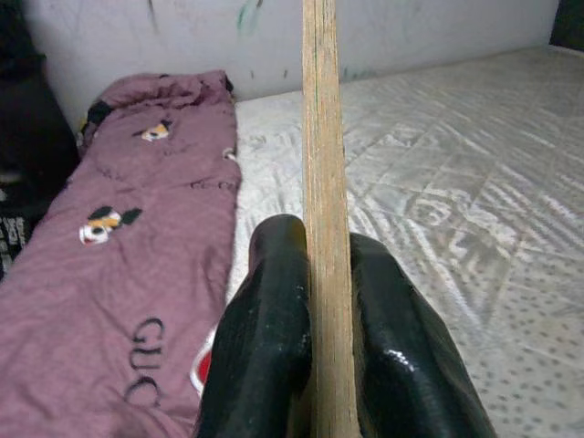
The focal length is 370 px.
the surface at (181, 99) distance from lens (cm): 125
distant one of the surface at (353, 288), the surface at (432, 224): surface at (432, 224)
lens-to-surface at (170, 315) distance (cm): 53
